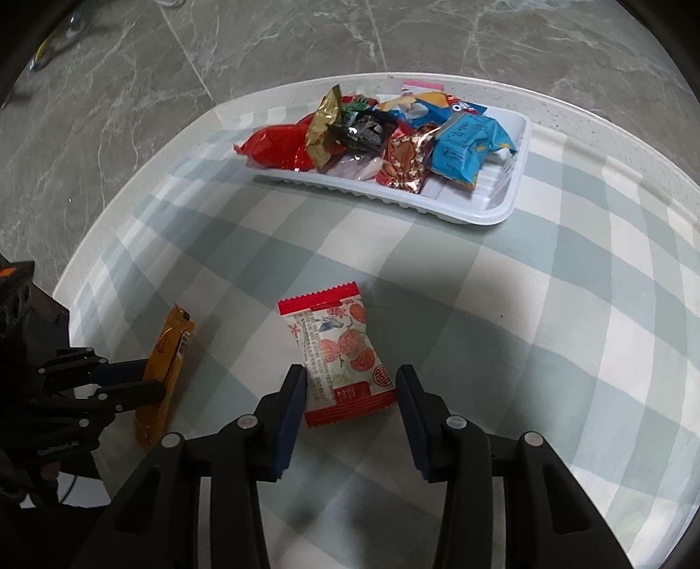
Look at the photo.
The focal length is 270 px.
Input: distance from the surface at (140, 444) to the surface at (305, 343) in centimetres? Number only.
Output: 15.1
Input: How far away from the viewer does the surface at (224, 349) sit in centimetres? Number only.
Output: 17.2
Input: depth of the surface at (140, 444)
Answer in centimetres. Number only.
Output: 12.7
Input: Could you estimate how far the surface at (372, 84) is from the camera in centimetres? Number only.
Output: 26.3
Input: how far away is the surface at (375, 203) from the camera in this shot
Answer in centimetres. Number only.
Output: 20.1
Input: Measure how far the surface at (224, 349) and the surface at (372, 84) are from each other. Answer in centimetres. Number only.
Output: 35.0
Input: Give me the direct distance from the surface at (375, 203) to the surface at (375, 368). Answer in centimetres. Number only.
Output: 13.4
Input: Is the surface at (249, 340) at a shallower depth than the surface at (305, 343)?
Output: No
